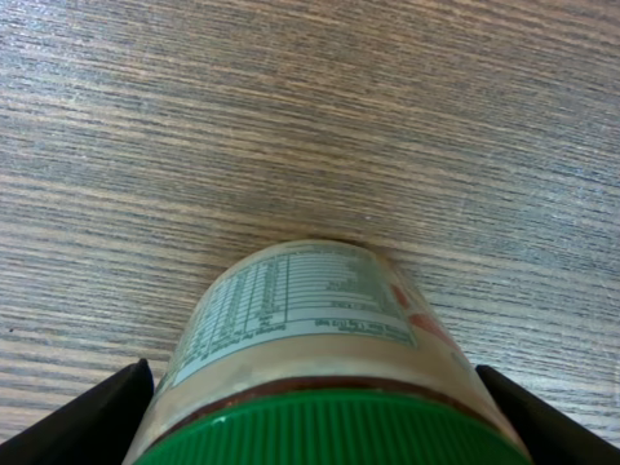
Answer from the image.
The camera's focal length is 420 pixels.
Input: I want to point straight at the green-lidded jar seen at (320, 375). In my camera view, up or down? Answer in a sentence.
Output: In the wrist camera frame, the gripper points at the green-lidded jar seen at (320, 375) by going up.
Input: how much to nudge the hand left or right for the green-lidded jar seen at (320, 375)
In mm, please. Answer in a sentence.
Output: Centering the tool tip on the green-lidded jar seen at (320, 375) calls for a sideways translation of 2 mm to the right.
Input: How far into the scene is the green-lidded jar seen at (320, 375), counting from the camera? In mm, please. Answer in a sentence.
Output: From the lens, the green-lidded jar seen at (320, 375) is about 58 mm away.
